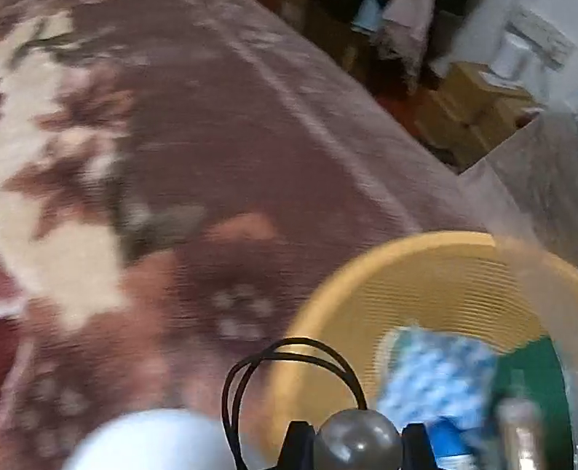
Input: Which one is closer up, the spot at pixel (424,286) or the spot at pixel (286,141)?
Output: The spot at pixel (424,286).
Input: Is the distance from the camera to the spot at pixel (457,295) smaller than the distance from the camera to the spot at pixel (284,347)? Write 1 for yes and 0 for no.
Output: 0
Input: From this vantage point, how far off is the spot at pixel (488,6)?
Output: 1.364 metres or so.
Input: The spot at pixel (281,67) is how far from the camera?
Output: Around 0.585 metres.
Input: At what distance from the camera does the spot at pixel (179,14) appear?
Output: 0.678 metres from the camera.
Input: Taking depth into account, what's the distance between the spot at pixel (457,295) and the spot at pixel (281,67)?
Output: I'd say 0.410 metres.
